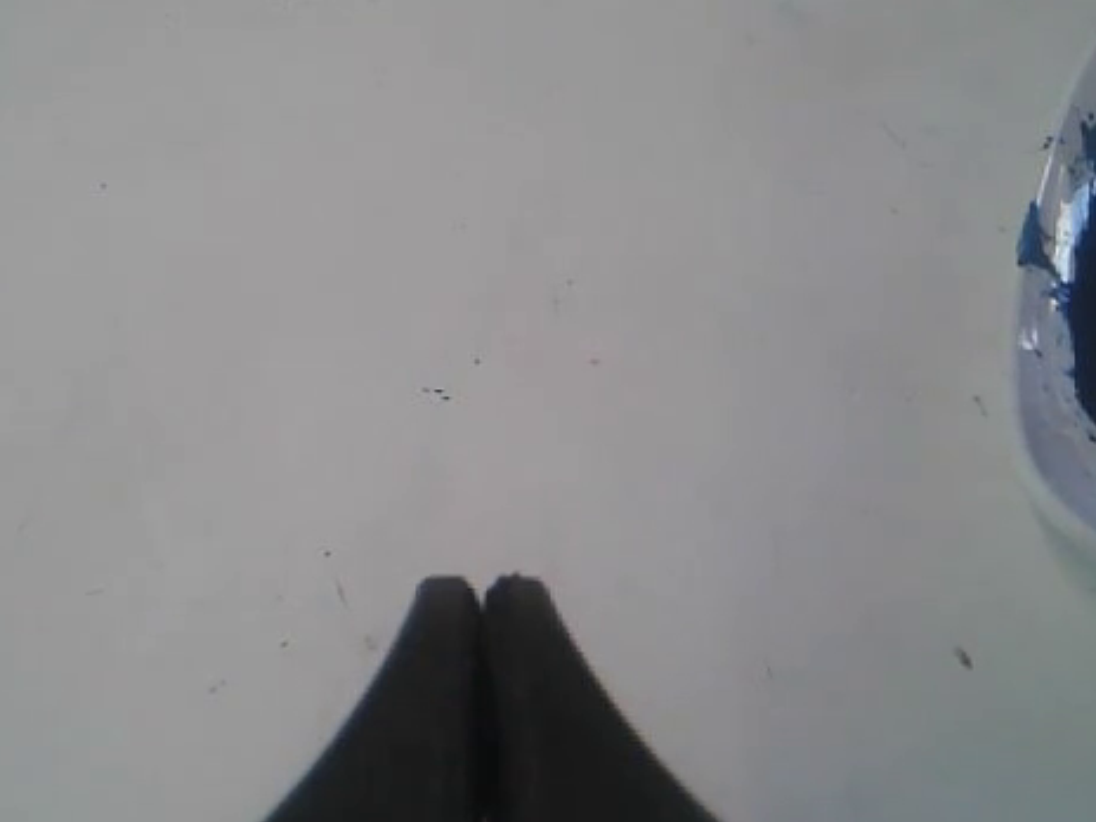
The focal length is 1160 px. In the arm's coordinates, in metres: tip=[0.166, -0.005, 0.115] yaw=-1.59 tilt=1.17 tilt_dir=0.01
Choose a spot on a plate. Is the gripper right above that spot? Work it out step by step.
Plate: pixel (1047, 348)
Going straight down, the gripper lands: below the picture
Error right in the picture ≈ 0.140 m
Error up in the picture ≈ 0.157 m
Picture right, in the arm's axes = (cos(yaw), sin(yaw)) = (cos(-1.59), sin(-1.59)) = (-0.019, -1.000)
Picture up, in the arm's axes = (-sin(yaw), cos(yaw)) = (1.000, -0.019)
Move = error right · picture right + error up · picture up = 0.140 · (-0.019, -1.000) + 0.157 · (1.000, -0.019) = (0.154, -0.143) m
Target = tip + move = (0.166, -0.005) + (0.154, -0.143) = (0.320, -0.148) m
Length of the move = √(0.154² + (-0.143)²) = 0.210 m
Lined up (within 0.02 m)? 0.210 ≥ 0.02, so no
